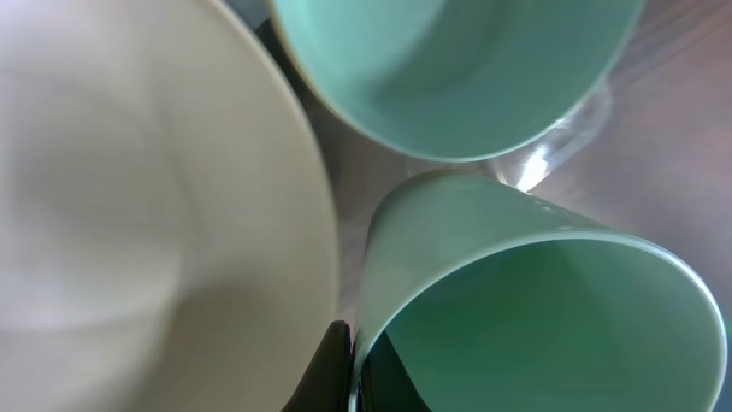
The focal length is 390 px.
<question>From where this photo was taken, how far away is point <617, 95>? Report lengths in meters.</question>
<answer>0.218 m.</answer>
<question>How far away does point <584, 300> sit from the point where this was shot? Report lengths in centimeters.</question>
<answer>13.4 cm.</answer>
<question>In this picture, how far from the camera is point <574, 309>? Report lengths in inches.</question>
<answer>5.4 in.</answer>
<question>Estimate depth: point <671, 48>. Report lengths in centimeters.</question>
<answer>21.9 cm.</answer>
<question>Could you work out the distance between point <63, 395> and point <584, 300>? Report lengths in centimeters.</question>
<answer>19.6 cm.</answer>
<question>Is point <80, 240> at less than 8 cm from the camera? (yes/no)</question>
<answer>No.</answer>
